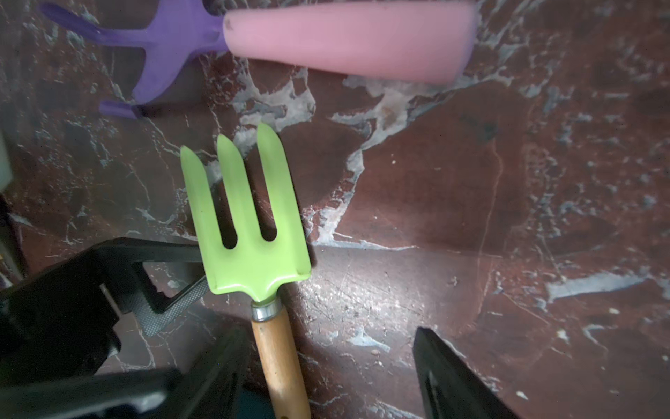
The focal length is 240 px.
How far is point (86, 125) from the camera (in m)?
0.18
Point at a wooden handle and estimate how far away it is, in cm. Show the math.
Pixel: (273, 335)
Endpoints: (263, 371), (298, 362)
Apparent size = sqrt((298 - 263)**2 + (371 - 362)**2) = 36 px
True size ~ 2.2 cm
Depth = focal length * true size / apparent size = 240 * 2.2 / 36 = 14.7 cm
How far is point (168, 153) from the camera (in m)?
0.16
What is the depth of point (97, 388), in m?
0.07
